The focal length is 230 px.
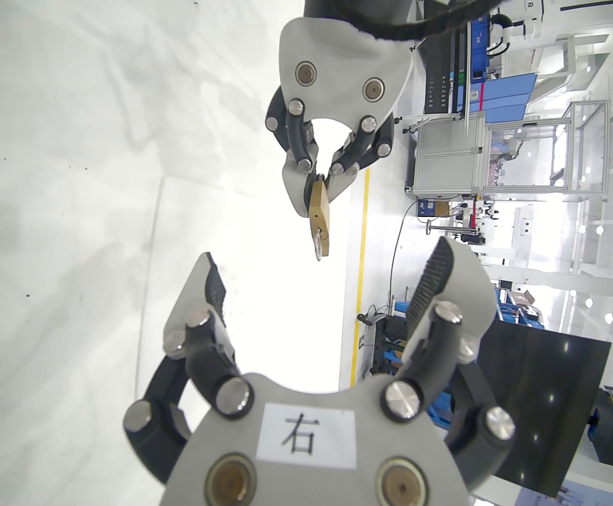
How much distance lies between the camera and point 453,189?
2.890 metres

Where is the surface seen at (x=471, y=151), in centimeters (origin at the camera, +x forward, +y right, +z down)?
(273.0, 200.5, -111.9)

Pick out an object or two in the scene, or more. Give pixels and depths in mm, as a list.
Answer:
- aluminium-framed enclosure (450,154): 2876 mm

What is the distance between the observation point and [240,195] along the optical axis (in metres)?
0.292

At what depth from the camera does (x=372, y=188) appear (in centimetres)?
230.7

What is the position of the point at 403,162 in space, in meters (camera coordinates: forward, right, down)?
(2.953, 1.230, -1.040)

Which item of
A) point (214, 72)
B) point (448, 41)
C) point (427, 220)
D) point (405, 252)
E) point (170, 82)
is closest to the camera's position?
point (170, 82)

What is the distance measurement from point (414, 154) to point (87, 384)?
3892 millimetres

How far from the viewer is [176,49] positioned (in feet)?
0.702

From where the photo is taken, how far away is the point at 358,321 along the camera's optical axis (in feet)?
7.594

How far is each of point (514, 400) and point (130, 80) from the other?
108.35 inches

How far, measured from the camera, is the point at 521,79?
4.638 meters

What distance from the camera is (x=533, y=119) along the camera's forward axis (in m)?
2.399

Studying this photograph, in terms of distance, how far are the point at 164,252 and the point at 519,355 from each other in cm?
244.9

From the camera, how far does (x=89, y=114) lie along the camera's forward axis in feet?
0.564

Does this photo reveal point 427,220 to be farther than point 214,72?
Yes

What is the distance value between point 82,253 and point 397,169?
307.1 cm

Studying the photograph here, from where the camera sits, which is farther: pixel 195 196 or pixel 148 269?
pixel 195 196
